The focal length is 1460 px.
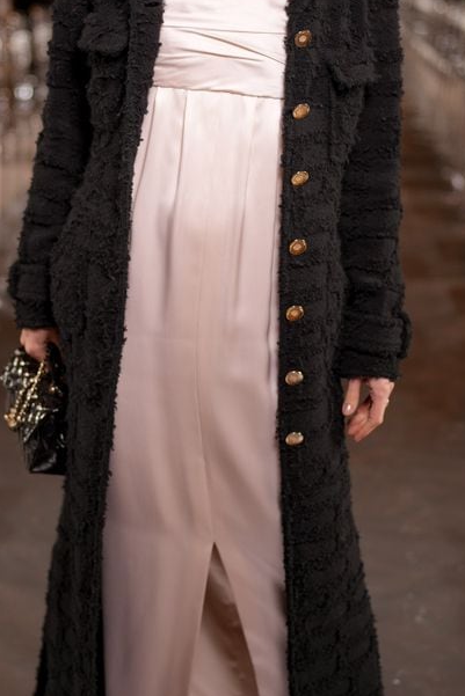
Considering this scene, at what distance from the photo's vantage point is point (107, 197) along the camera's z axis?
9.02 ft

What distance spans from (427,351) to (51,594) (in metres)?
4.53

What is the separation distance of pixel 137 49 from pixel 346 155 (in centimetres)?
45

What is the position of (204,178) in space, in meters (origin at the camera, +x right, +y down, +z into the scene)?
(-0.05, -0.32, 2.72)

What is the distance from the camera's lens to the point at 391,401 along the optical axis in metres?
6.75

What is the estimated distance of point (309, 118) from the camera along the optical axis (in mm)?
2694

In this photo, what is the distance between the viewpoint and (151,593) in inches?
118

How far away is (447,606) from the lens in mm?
4698

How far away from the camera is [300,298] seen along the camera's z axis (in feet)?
9.02

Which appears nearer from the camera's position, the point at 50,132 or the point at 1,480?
the point at 50,132

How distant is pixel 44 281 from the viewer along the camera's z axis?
2.94 meters

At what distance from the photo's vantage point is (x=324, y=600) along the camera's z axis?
3001 millimetres

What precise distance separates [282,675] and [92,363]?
31.1 inches

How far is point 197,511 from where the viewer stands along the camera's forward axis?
2942mm

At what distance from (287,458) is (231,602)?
398 millimetres

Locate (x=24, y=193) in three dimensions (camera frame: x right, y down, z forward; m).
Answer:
(-1.66, -1.23, 11.53)

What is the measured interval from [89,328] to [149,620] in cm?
65

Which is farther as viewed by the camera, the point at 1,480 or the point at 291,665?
the point at 1,480

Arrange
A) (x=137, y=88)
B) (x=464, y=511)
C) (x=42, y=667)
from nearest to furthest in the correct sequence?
(x=137, y=88)
(x=42, y=667)
(x=464, y=511)

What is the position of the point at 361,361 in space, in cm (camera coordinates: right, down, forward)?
(26, 3, 296)

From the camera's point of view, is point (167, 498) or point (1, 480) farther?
point (1, 480)

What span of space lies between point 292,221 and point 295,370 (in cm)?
29

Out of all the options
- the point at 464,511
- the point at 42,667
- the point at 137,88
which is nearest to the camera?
the point at 137,88
